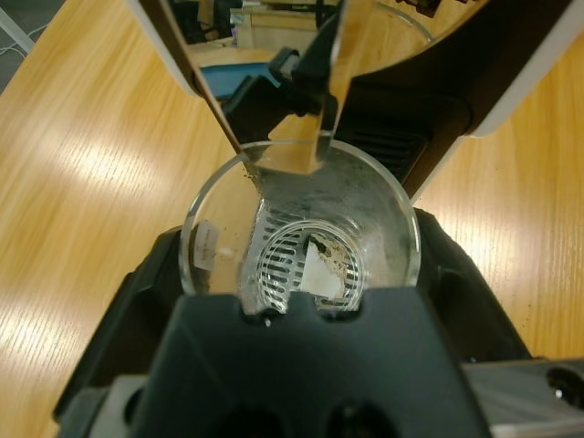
- Is the camera closer to pixel <22, 329> than to pixel <61, 89>?
- Yes
- depth check: pixel <151, 46> vs pixel <297, 396>, which is farther
- Pixel <151, 46>
- distance camera pixel <572, 138>
(in centimeters) Round it. Write numbers in words.
- Nineteen centimetres
- Give me the range from the camera to pixel <150, 42>. (in centimeters) Round it. Write numbers in words.
- Twenty-seven centimetres
- What's the camera depth reading for pixel <57, 357> in centimeters? Round it. Write numbers in words.
- Nineteen centimetres
- Give the 3D distance separating pixel <61, 89> and pixel <572, 138>. (in centimeters) Round it. Write numbers in words.
- Forty-five centimetres
